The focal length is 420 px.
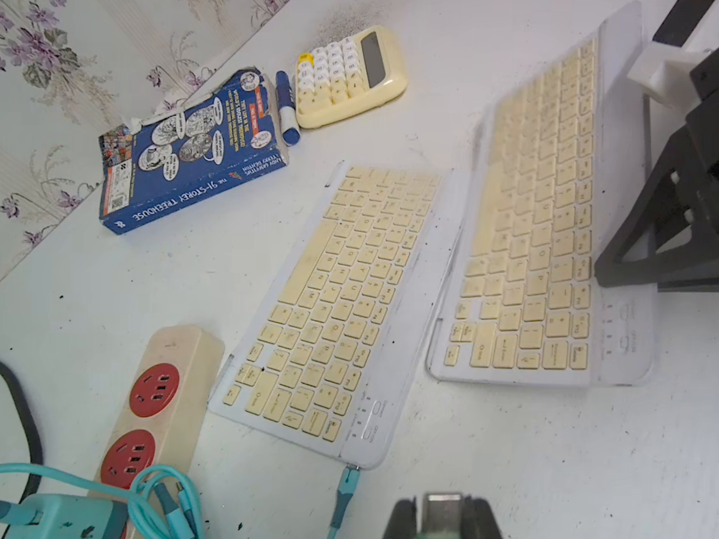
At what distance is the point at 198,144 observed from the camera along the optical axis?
0.51 meters

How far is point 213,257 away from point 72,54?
345 millimetres

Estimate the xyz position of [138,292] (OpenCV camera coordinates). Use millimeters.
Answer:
(-202, 22, 451)

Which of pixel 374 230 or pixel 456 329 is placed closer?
pixel 456 329

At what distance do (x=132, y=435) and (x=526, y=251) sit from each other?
0.29 metres

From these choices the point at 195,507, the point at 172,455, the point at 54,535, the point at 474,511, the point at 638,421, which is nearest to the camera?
the point at 474,511

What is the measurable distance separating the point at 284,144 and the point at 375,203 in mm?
145

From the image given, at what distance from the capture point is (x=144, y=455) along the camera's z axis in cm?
30.8

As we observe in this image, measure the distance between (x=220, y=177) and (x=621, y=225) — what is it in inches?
15.56

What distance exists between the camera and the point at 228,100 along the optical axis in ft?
1.72

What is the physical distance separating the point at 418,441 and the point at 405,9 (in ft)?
1.75

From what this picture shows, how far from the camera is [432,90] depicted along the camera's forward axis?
1.496 ft

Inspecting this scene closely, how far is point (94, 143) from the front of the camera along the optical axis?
2.055 ft

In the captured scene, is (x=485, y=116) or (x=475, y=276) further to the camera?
(x=485, y=116)

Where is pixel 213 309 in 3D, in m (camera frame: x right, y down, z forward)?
(-0.121, 0.033, 0.400)

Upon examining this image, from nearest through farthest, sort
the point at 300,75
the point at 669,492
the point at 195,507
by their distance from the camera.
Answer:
the point at 669,492, the point at 195,507, the point at 300,75

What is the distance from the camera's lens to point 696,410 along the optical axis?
0.687ft

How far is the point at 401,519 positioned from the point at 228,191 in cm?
44.6

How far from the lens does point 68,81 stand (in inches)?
23.56

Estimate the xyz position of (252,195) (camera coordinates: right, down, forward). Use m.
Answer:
(-0.105, -0.071, 0.470)

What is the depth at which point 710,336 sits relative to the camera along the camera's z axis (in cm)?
22.5

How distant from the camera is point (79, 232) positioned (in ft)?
1.78

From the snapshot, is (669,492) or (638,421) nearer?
(669,492)
